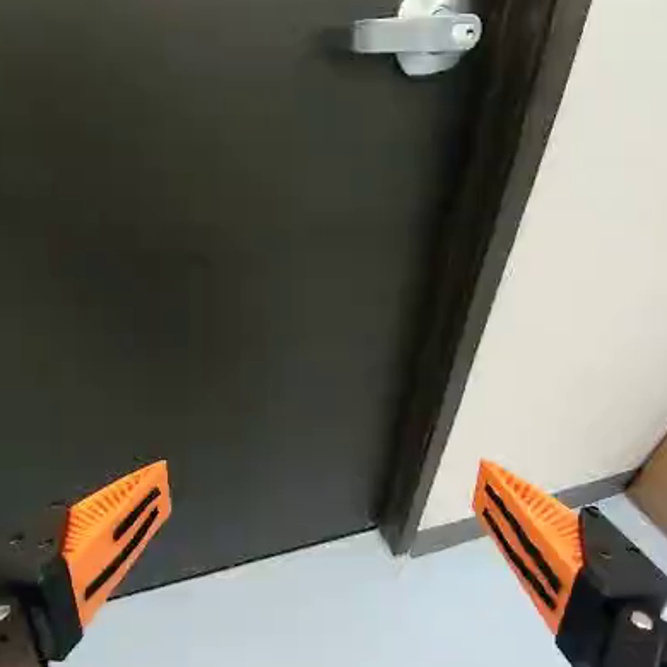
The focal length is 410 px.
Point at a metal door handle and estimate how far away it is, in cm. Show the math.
Position in the image: (431, 31)
Endpoints: (400, 6), (441, 69)
Size in pixels = √((441 - 400)² + (69 - 6)²) = 75 px
Actual size ≈ 7.1 cm
Distance from the camera = focal length · actual size / size in pixels = 410 · 7.1 / 75 = 38.8 cm
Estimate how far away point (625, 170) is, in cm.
48.5
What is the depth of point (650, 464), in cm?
107.6
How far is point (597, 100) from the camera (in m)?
0.422
